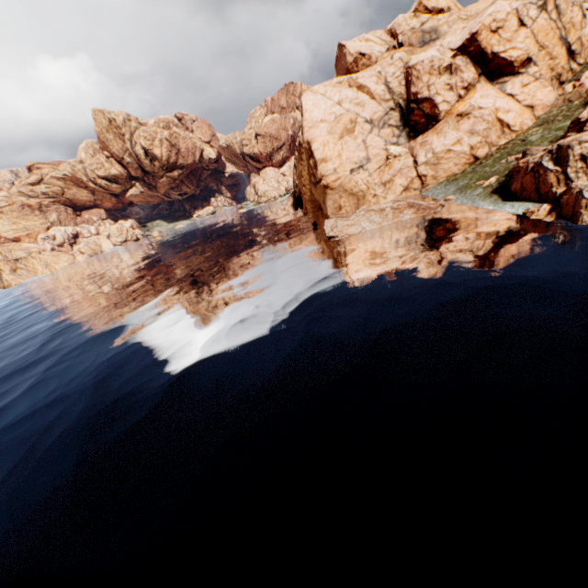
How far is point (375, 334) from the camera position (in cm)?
1445

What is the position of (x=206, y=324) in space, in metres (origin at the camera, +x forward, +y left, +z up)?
(21.66, 6.46, -2.27)

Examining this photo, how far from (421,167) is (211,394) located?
138ft

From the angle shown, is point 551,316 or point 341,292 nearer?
point 551,316

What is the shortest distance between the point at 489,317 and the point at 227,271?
26.6m

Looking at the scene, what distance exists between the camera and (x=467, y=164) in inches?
1528

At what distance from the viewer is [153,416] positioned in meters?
13.7

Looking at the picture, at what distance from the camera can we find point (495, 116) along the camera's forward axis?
1569 inches

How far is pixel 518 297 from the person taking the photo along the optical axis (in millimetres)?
13891

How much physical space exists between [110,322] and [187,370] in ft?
57.9

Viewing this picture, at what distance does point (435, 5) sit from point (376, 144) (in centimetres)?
3884

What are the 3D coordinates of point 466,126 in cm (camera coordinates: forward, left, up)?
(4062, -2380, 2317)

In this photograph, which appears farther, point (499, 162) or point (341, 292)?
point (499, 162)

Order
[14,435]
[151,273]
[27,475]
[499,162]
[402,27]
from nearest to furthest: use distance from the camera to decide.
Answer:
[27,475] < [14,435] < [499,162] < [151,273] < [402,27]

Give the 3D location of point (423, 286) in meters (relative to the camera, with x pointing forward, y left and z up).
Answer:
(17.44, -7.66, 0.46)

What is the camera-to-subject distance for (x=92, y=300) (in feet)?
134

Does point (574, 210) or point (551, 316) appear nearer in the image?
point (551, 316)

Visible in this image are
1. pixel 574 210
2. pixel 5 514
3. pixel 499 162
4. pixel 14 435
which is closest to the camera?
pixel 5 514

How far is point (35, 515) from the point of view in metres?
10.5

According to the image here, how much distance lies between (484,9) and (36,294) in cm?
9786

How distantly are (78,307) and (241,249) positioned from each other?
75.7 ft

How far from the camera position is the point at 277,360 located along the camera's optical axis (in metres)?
14.9

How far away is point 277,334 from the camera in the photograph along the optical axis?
677 inches
